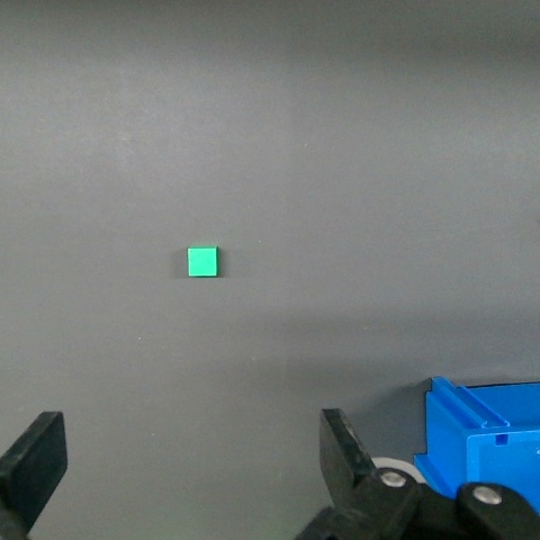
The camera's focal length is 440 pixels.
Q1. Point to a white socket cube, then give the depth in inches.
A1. White socket cube not found.

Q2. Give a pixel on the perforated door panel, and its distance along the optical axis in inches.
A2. Not in frame.

